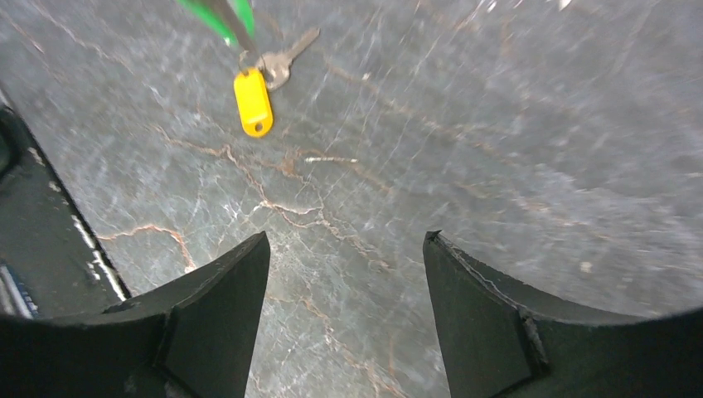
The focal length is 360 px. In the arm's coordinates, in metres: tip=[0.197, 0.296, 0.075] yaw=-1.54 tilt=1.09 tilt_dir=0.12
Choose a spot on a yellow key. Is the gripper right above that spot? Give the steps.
Yellow key: at (249, 83)
Going straight down, the gripper lands at: (365, 249)
Error right in the picture ≈ -0.077 m
Error up in the picture ≈ 0.110 m
Picture right, in the arm's axes = (cos(yaw), sin(yaw)) = (cos(-1.54), sin(-1.54)) = (0.031, -1.000)
Picture up, in the arm's axes = (-sin(yaw), cos(yaw)) = (1.000, 0.031)
Move = error right × picture right + error up × picture up = -0.077 × (0.031, -1.000) + 0.110 × (1.000, 0.031) = (0.108, 0.080) m
New position = tip + move = (0.197, 0.296) + (0.108, 0.080) = (0.305, 0.376) m
Length of the move = √(0.108² + 0.080²) = 0.134 m
Lined up (within 0.02 m)? 0.134 ≥ 0.02, so no
